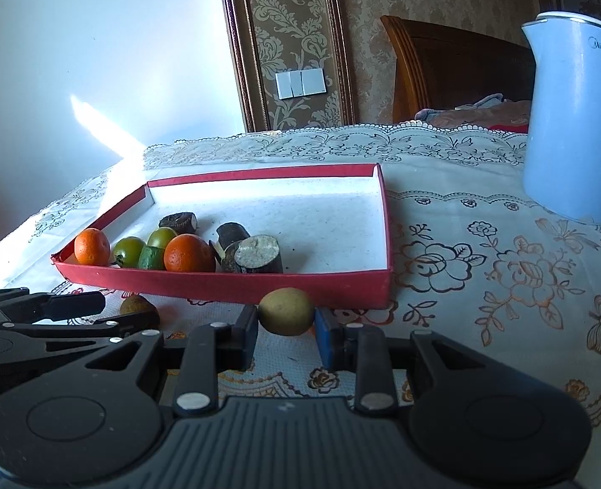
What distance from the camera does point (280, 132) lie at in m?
0.662

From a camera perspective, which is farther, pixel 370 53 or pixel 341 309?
pixel 370 53

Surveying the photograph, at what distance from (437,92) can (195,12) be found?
37.89 inches

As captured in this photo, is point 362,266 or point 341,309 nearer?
point 341,309

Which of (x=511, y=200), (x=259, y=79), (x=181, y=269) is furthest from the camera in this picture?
(x=259, y=79)

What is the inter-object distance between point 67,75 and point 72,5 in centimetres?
24.9

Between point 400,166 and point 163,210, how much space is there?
1.085 feet

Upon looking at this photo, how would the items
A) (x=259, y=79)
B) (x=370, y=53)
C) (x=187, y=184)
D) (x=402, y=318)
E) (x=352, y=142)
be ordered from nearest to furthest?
(x=402, y=318) < (x=187, y=184) < (x=352, y=142) < (x=259, y=79) < (x=370, y=53)

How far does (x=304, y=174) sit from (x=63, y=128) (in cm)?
89.0

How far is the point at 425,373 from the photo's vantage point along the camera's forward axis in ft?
0.229

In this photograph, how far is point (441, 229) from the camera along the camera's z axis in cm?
27.0

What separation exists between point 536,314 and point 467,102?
1.379 m

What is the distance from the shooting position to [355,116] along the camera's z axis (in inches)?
44.90

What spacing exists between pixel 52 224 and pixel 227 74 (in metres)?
0.689

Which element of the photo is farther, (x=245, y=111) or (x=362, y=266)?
(x=245, y=111)

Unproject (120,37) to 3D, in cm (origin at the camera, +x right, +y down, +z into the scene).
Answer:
(-54.4, -63.4, 68.9)

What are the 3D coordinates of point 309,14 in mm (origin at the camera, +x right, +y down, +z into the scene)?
(40, -764, 845)

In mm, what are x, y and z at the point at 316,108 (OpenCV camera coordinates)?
(58, -467, 1012)

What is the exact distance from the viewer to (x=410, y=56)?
1014 mm

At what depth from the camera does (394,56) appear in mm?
1097

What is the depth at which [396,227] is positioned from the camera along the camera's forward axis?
0.285 m

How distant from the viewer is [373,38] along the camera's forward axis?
1.026 m

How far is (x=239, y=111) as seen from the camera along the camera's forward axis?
3.026 ft
